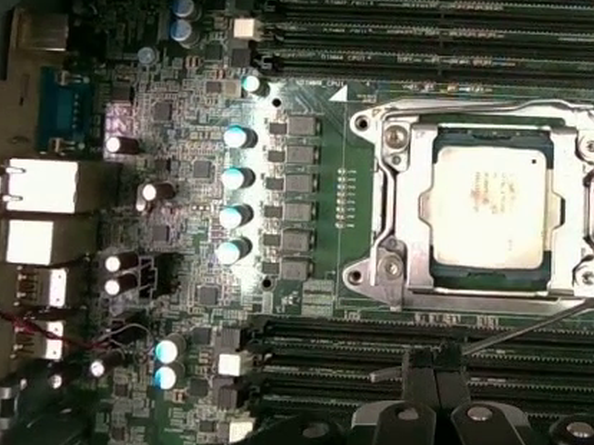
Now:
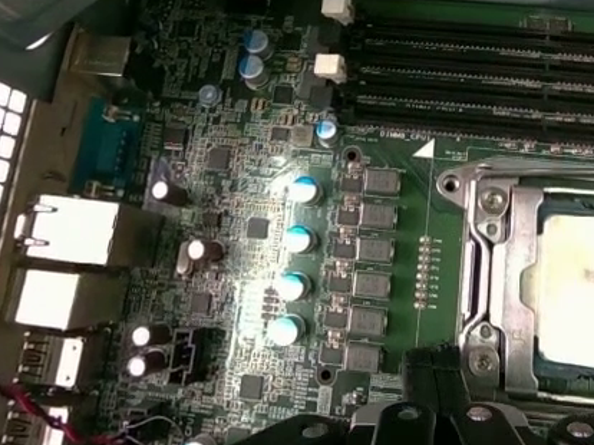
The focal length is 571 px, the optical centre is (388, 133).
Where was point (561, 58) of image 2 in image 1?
[456, 6]
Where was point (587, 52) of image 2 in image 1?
[479, 0]
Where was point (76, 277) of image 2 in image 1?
[51, 224]
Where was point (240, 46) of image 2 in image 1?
[170, 9]
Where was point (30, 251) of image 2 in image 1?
[9, 206]
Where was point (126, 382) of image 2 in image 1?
[107, 298]
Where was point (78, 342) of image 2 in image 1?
[62, 272]
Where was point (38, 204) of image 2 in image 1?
[9, 167]
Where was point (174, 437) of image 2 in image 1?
[151, 336]
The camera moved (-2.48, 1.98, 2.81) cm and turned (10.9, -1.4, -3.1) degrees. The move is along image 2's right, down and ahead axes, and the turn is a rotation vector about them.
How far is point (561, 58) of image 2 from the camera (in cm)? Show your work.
In image 1: (456, 6)
Lens distortion: small
With the camera's turn undone = (456, 6) rotated by (-10.9, 1.4, 3.1) degrees = (472, 121)
Shift in x = 472 - 561 = -89 px
Pixels from centre = 472 - 388 = 84 px
Depth = (focal length · move right - pixels from centre · move ahead) / shift = (571 · (-2.48) - 84 · 2.81) / (-89) = (-1416.08 - 236.04) / (-89) = -1652.12 / (-89) = 18.6 cm
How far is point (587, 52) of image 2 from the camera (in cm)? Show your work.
In image 1: (479, 0)
Lens distortion: small
With the camera's turn undone = (479, 0) rotated by (-10.9, 1.4, 3.1) degrees = (495, 116)
Shift in x = 495 - 587 = -92 px
Pixels from centre = 495 - 388 = 107 px
Depth = (focal length · move right - pixels from centre · move ahead) / shift = (571 · (-2.48) - 107 · 2.81) / (-92) = (-1416.08 - 300.67) / (-92) = -1716.75 / (-92) = 18.7 cm
